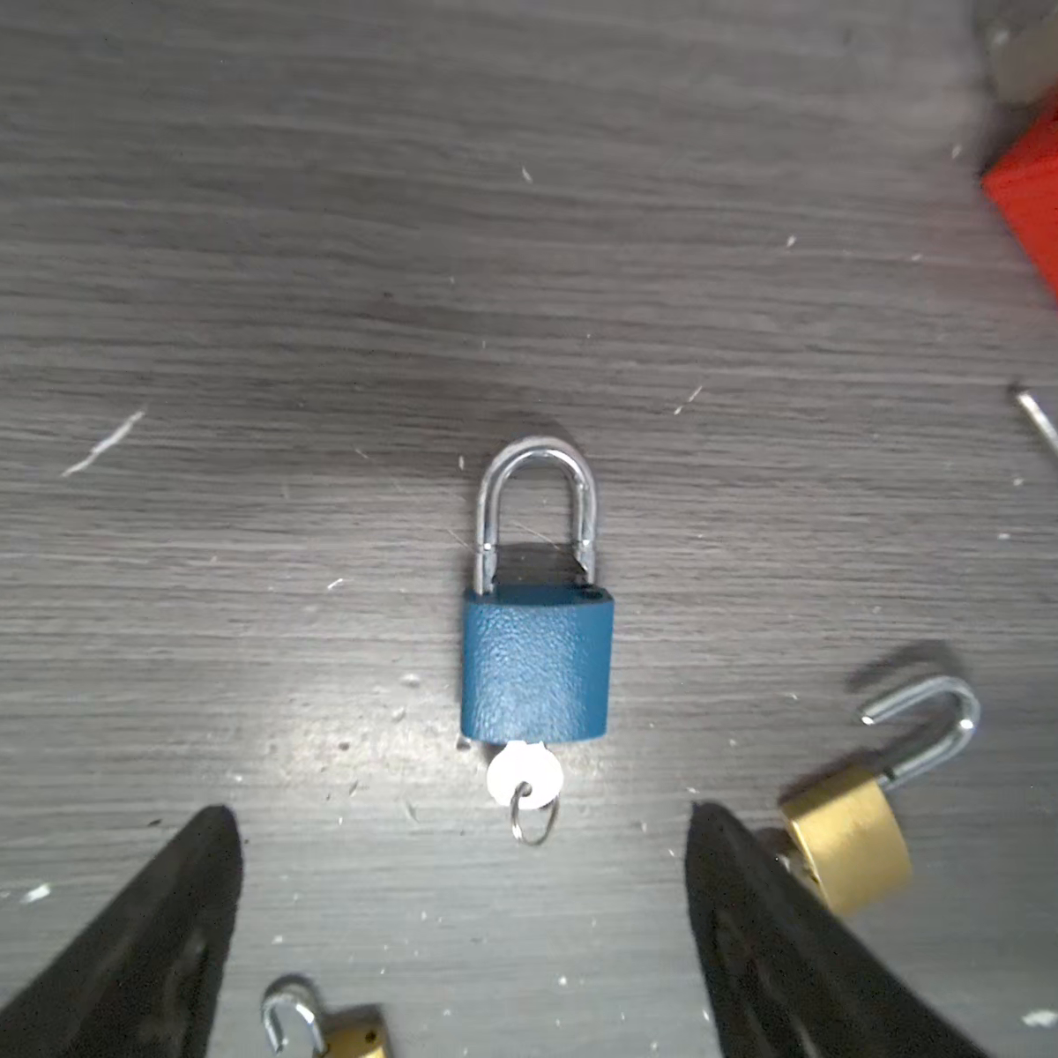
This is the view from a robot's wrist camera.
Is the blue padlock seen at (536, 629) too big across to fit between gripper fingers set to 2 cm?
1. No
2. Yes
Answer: 2. Yes
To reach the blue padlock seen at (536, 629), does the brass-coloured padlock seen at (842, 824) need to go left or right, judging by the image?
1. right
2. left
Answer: 2. left
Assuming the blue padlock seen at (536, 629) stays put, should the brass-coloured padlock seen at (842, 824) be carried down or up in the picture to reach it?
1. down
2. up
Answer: 2. up
